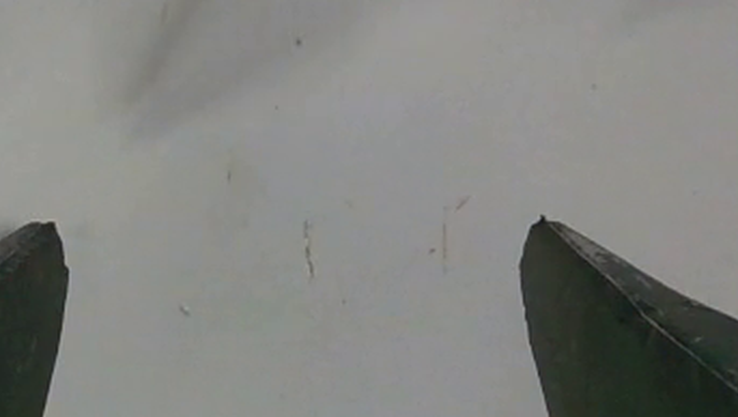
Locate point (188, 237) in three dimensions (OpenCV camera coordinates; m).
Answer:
(-0.035, 0.005, 0.176)

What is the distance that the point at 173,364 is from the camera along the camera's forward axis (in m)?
0.189

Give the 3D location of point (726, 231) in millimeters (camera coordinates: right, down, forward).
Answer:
(79, 5, 215)

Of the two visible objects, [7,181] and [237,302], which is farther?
[237,302]

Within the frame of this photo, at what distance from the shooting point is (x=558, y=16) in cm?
17.6

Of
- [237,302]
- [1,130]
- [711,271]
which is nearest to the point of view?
[1,130]

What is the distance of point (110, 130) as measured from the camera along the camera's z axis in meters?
0.160

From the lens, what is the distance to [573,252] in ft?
0.422

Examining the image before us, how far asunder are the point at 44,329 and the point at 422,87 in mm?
81

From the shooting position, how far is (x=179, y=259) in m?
0.177

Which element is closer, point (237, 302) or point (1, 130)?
point (1, 130)

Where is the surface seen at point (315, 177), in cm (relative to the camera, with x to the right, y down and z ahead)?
(-1.1, -0.6, 17.7)

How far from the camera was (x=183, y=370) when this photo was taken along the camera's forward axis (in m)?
0.190

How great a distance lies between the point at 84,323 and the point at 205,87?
54mm

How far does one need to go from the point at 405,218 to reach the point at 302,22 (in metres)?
0.048

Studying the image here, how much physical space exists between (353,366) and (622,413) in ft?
0.325

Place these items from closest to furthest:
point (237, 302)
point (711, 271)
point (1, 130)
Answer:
1. point (1, 130)
2. point (237, 302)
3. point (711, 271)

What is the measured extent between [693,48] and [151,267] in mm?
116

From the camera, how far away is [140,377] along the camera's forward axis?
0.617 feet

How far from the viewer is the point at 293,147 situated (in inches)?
6.79

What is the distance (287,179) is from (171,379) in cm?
5.0

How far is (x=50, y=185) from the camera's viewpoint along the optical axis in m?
0.162
